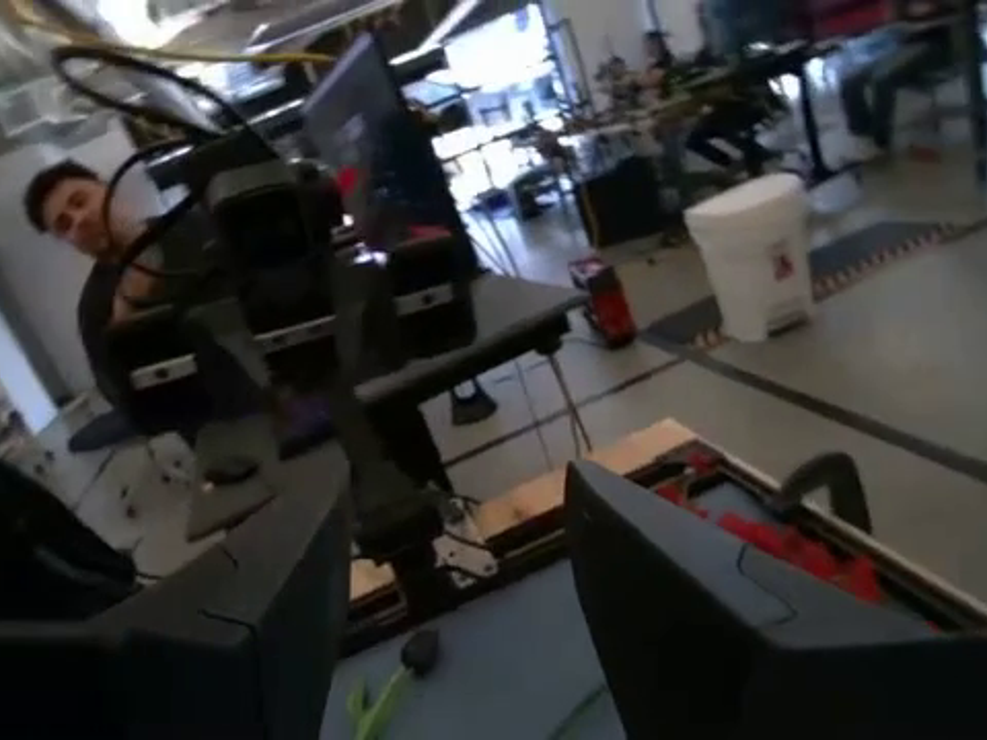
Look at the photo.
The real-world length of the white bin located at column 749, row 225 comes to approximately 629 mm.
